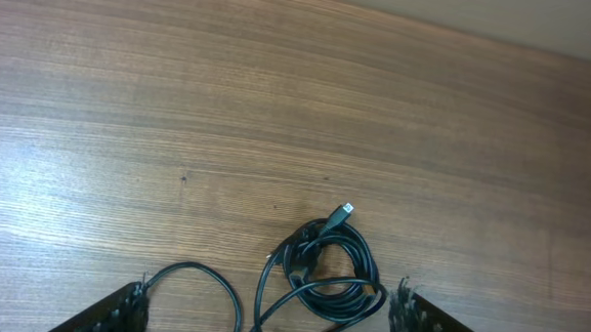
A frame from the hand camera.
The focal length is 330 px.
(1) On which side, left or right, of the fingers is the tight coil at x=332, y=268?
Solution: Right.
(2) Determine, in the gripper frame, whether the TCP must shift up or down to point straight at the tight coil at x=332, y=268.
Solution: Down.
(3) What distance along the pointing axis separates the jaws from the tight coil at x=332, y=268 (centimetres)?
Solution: Approximately 22.9 cm.
